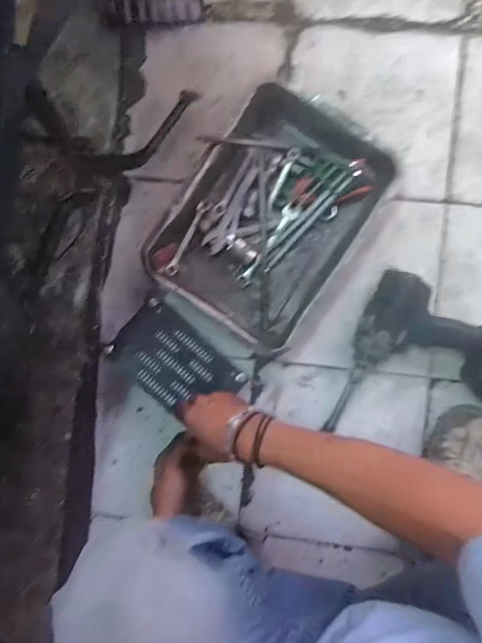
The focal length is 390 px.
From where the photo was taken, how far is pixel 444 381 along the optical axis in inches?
27.22

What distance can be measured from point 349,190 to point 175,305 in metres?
0.35

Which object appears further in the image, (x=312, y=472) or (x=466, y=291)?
(x=466, y=291)

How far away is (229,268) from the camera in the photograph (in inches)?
27.23

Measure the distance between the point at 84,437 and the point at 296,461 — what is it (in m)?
0.44

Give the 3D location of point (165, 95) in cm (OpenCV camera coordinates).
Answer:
(-13.2, -39.6, 69.1)

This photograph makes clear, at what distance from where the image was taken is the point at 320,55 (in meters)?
0.69

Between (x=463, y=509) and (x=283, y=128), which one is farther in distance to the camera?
(x=283, y=128)

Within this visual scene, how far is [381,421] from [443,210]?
1.233ft

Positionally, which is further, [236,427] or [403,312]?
[403,312]

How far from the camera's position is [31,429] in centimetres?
65.1

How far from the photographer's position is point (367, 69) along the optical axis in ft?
2.27

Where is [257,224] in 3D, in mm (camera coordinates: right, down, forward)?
(28, -166, 671)

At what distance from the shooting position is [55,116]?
0.61 meters

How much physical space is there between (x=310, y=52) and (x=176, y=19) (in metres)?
0.25

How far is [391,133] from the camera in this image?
0.68 m

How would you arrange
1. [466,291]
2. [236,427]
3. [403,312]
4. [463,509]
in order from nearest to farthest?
[463,509] → [236,427] → [403,312] → [466,291]

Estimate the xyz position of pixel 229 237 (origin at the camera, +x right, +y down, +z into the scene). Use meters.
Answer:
(-0.020, -0.146, 0.691)

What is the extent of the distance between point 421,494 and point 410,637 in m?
0.12

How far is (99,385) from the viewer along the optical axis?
0.69 metres

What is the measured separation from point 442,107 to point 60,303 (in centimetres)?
74.0

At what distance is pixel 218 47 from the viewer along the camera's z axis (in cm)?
70.2

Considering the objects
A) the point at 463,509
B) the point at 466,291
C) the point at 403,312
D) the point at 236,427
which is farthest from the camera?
the point at 466,291
